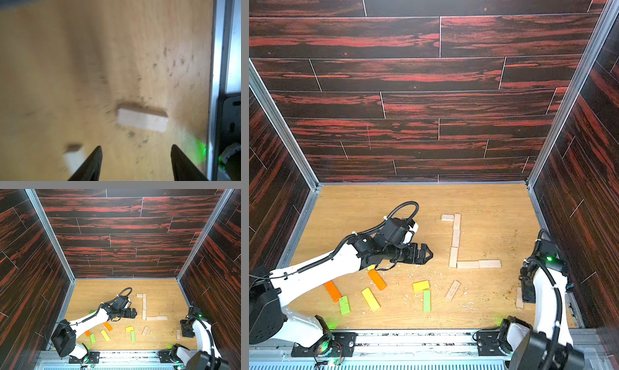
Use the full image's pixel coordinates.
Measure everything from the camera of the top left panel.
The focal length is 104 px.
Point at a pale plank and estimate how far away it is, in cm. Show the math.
Pixel: (142, 119)
Opposite edges: (117, 113), (167, 123)
Size in pixels = √((167 − 117)² + (123 − 113)²) = 51 px
Physical size ≈ 7.3 cm
Depth = focal length × physical size / size in pixels = 104 × 7.3 / 51 = 14.9 cm
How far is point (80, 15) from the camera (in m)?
0.132
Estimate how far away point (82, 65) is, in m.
0.150
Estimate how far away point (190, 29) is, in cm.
12.7
